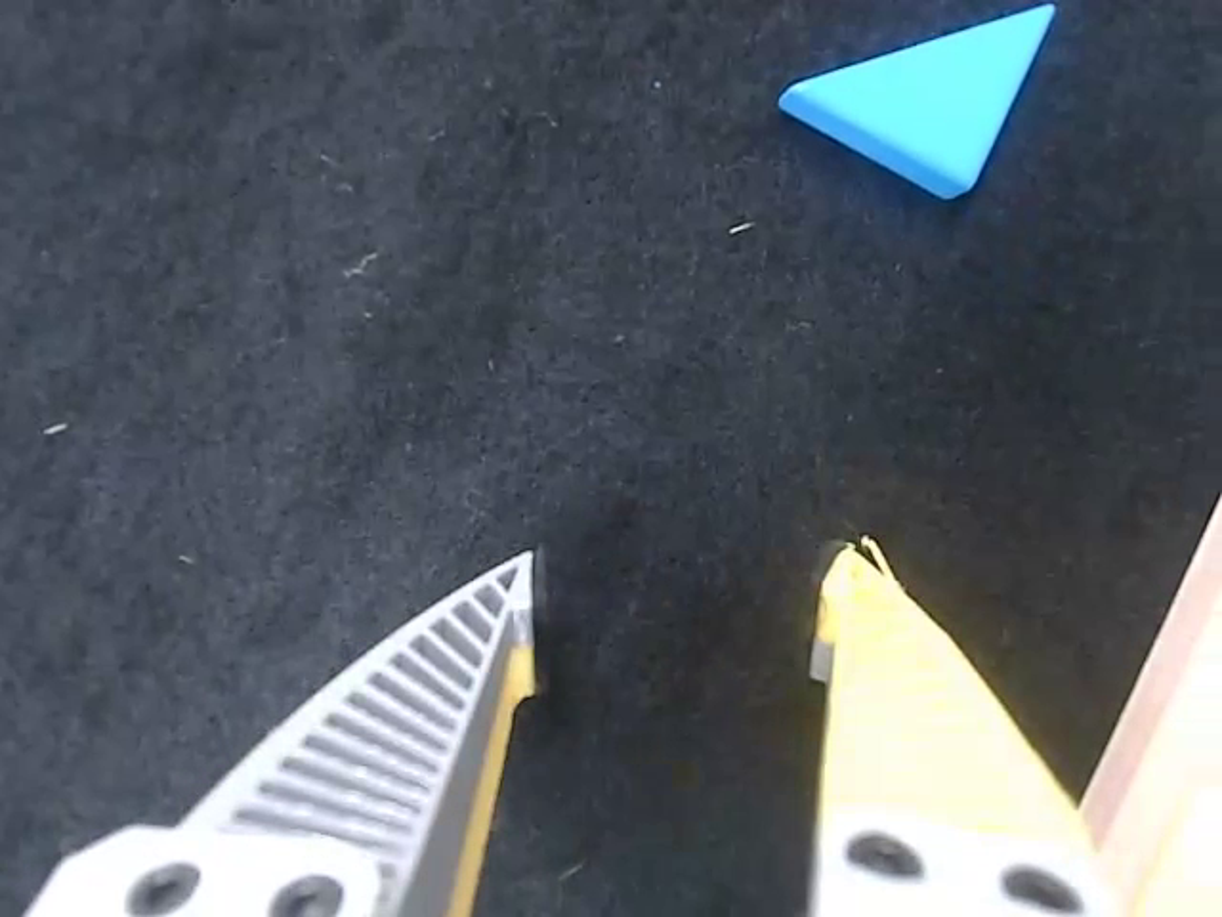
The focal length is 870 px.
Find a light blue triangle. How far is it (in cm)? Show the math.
Location: (927, 106)
Edge pixels: (913, 46), (960, 195)
Apparent size = √((960 - 913)² + (195 - 46)²) = 156 px
Physical size ≈ 2.4 cm
Distance from the camera = focal length × physical size / apparent size = 870 × 2.4 / 156 = 13.4 cm
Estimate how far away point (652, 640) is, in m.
0.139
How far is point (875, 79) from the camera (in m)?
0.137
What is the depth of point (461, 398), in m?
0.136
